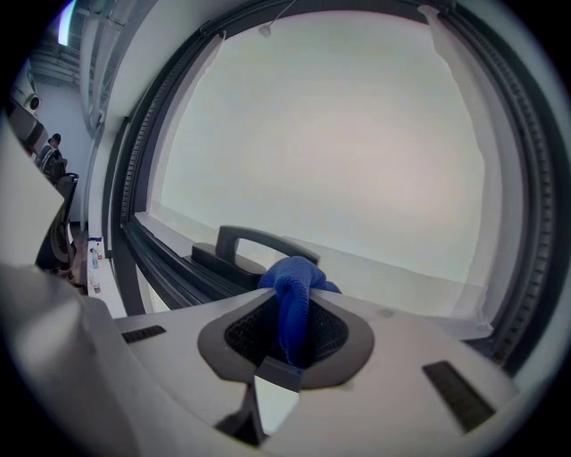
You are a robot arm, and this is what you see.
How distant is the blue cloth at pixel [293, 290] from pixel [267, 163]?

6.1 inches

How distant is pixel [343, 206] from pixel [319, 148]?

3.0 inches

How distant is pixel [291, 149] from pixel [338, 186]?

3.0 inches

How distant is pixel [346, 221] from pixel [192, 149]?

12.7 inches

The blue cloth at pixel [293, 290] is less than 1 inch from camera, true?

no

What is the depth value of pixel [192, 149]?

9.0 inches

